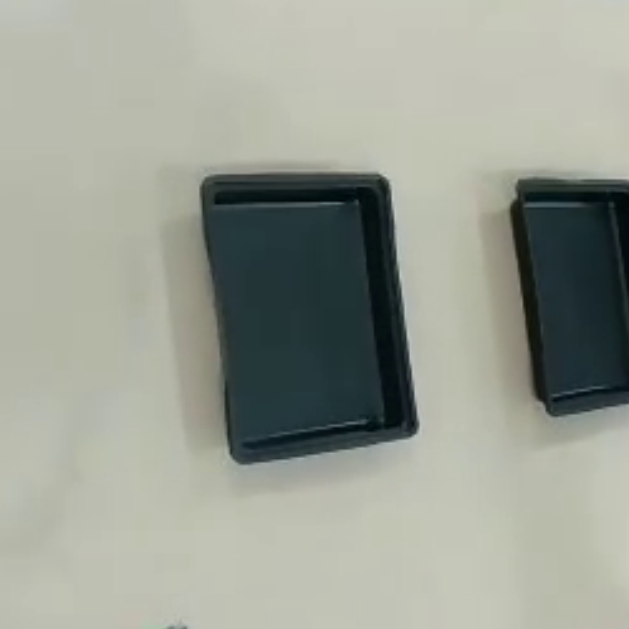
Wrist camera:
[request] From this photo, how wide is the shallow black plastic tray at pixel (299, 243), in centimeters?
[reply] 12.8
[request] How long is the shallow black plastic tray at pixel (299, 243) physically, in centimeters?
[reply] 18.8
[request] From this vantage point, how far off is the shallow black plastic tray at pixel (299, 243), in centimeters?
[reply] 63.7
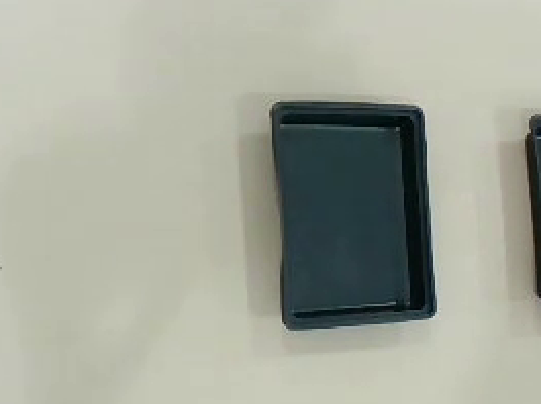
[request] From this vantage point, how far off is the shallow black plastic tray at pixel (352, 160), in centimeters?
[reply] 64.6
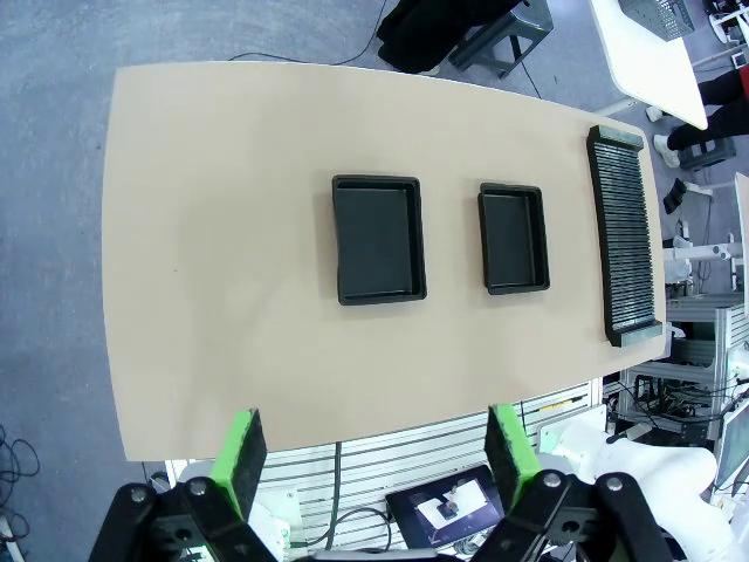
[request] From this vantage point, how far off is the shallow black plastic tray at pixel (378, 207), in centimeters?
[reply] 64.6
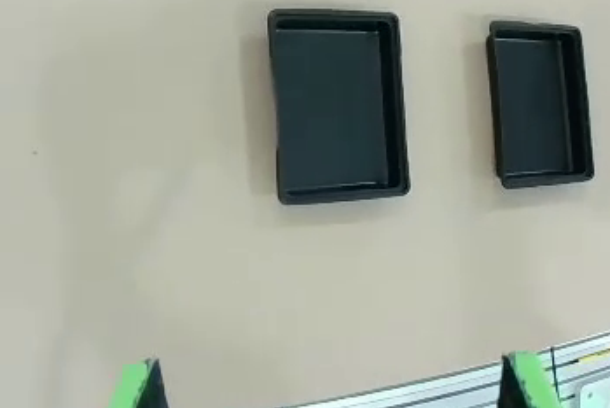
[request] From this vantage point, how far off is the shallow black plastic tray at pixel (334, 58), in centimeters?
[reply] 64.5
